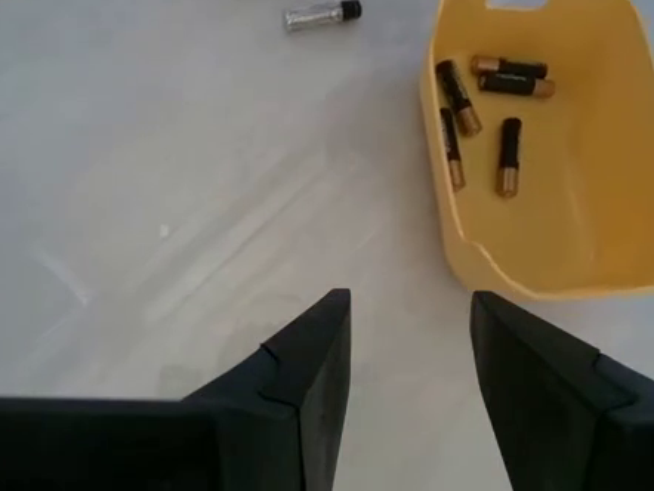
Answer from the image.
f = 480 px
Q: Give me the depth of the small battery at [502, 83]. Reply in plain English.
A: The camera depth at the small battery at [502, 83] is 26.3 cm.
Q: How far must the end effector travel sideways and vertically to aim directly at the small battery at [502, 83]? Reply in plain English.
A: The sideways and vertical offset from the gripper's axis to the small battery at [502, 83] is 7.1 cm to the right and 4.2 cm up.
